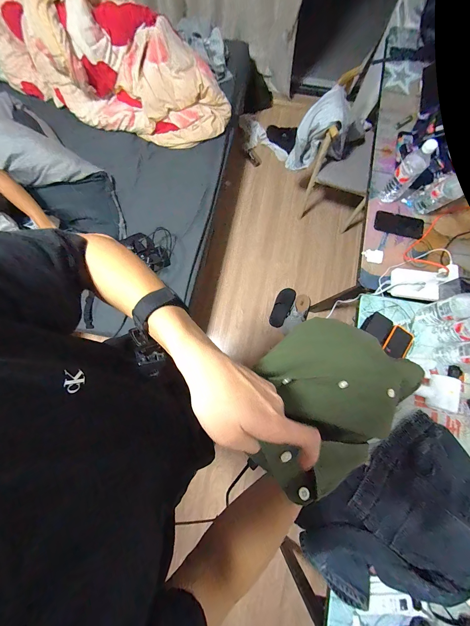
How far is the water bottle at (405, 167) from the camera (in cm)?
80.9
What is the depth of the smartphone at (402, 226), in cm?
89.3
